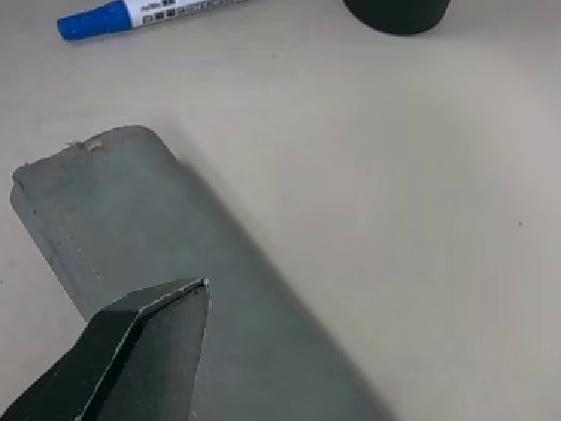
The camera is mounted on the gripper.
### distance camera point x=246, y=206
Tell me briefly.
The camera is 0.248 meters from point x=246, y=206.

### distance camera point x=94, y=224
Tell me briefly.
The camera is 0.217 meters from point x=94, y=224.

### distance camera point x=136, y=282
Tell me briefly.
The camera is 0.206 meters from point x=136, y=282.

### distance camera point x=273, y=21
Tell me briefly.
The camera is 0.312 meters from point x=273, y=21.

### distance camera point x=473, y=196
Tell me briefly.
The camera is 0.259 meters from point x=473, y=196.

